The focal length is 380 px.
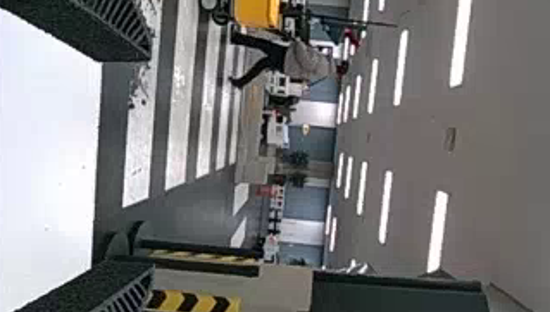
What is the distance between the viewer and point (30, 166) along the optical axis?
17.44 inches

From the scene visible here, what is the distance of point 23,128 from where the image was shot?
42.8 centimetres

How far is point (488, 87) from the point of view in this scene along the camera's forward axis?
10.671ft

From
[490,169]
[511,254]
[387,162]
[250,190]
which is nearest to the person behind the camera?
[511,254]

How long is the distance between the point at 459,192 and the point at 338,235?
763.2cm

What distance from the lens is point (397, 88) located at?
6.224 m

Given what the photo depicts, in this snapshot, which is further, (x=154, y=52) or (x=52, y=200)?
(x=154, y=52)

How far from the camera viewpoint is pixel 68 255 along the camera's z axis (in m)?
0.533

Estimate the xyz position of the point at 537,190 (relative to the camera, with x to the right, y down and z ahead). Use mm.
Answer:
(1780, 234, 2445)

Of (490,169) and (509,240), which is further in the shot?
(490,169)

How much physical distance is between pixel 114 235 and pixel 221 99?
2.916 meters

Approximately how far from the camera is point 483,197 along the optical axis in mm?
3138

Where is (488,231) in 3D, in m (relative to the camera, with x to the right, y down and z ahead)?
(1.765, 0.627, 2.992)

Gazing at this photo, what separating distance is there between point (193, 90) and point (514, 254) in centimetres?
302.9

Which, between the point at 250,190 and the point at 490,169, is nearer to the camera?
the point at 490,169

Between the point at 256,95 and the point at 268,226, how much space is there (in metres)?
7.475

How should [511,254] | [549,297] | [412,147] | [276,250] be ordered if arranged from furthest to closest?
[276,250] > [412,147] > [511,254] > [549,297]

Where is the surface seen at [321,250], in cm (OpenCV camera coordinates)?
(174.1, 353.7, 1385.2)

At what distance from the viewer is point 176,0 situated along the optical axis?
293.8 centimetres

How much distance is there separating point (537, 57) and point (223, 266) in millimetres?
2607

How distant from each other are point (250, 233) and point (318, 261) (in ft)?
15.467

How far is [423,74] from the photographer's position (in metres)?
5.108

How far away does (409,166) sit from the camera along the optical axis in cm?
526.7
